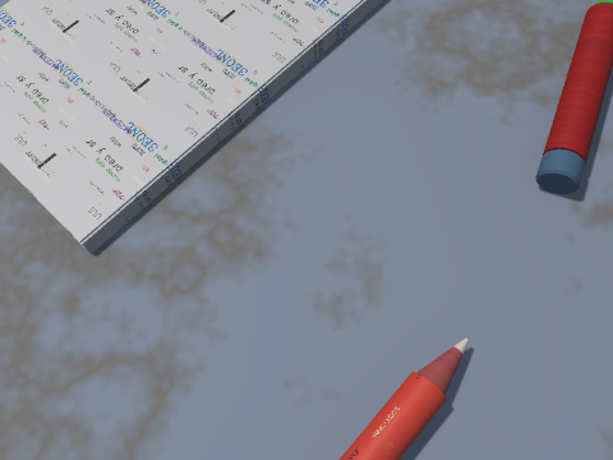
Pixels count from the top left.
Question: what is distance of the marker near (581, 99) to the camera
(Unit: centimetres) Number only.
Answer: 26.3

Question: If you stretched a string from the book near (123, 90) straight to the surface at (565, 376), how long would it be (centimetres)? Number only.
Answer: 20.9

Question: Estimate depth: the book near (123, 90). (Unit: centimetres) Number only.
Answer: 28.5

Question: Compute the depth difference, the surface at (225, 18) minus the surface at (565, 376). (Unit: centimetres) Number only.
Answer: 6.8

